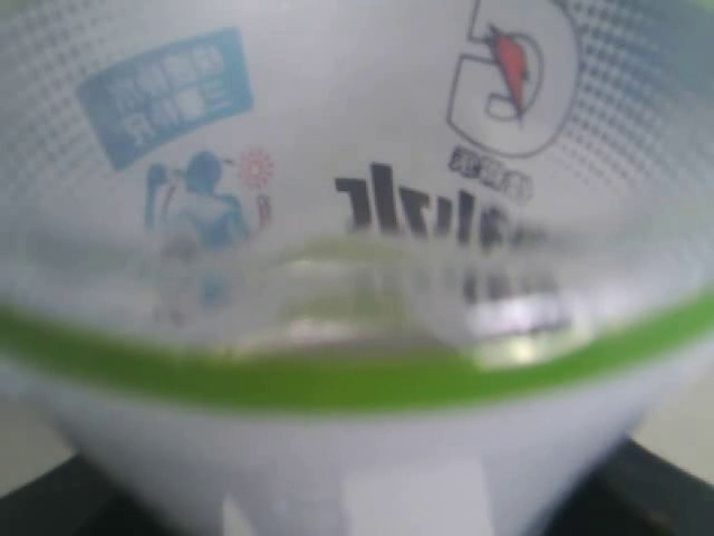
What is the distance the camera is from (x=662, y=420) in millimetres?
232

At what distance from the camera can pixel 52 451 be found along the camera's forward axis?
0.16 m

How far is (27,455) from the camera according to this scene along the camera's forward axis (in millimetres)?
155

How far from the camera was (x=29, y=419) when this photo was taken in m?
0.16

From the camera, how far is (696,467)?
0.22 metres

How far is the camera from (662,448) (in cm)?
22.3
